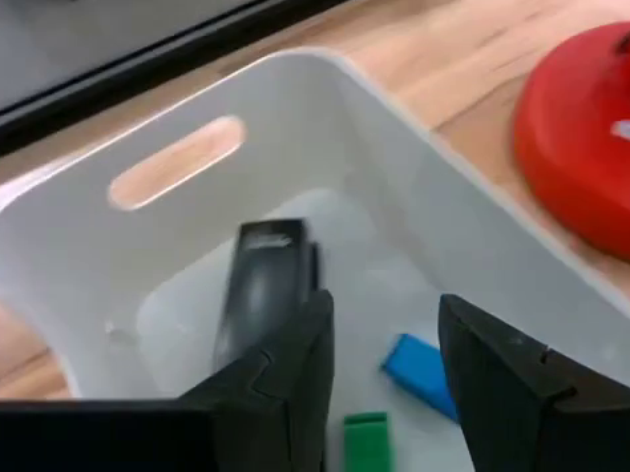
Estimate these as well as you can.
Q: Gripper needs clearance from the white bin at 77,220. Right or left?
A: Right
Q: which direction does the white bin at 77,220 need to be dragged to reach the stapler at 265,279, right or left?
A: Right
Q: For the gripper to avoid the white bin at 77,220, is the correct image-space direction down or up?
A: Down
